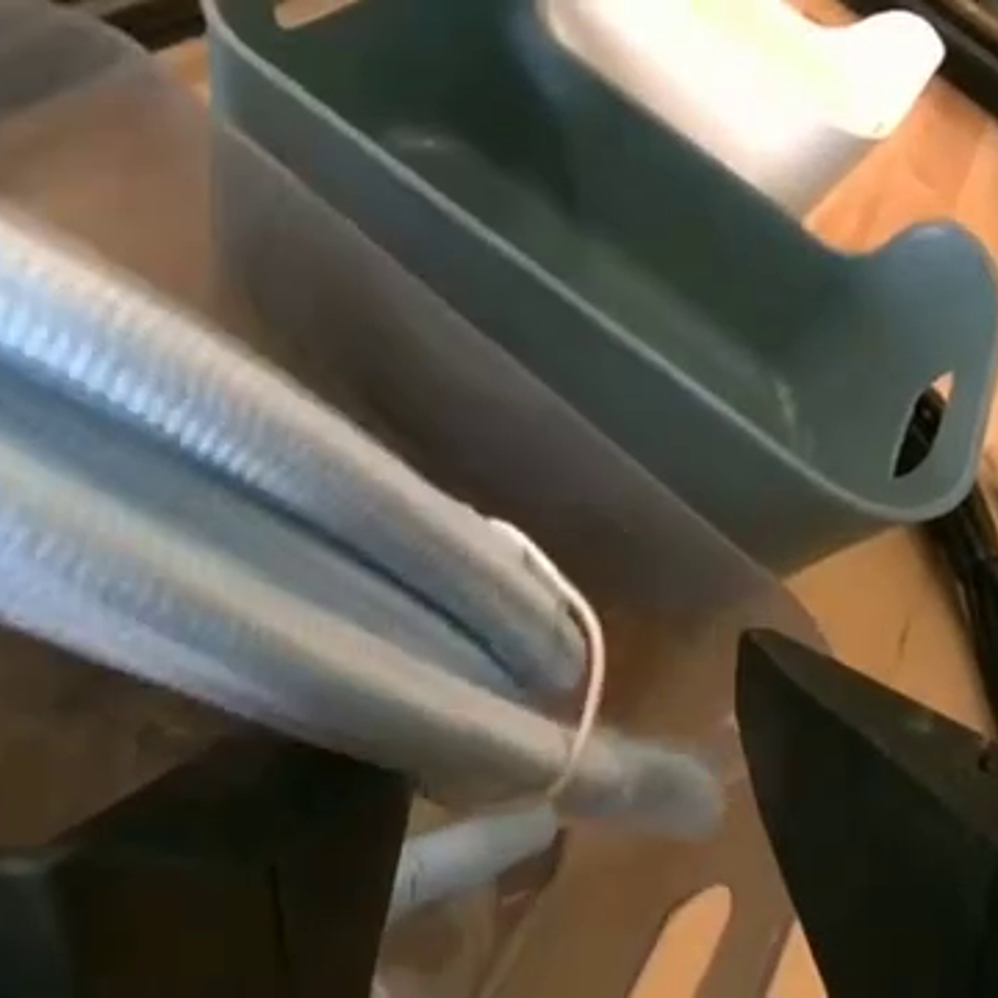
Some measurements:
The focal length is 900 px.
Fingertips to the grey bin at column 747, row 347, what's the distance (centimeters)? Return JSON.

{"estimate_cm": 23.4}

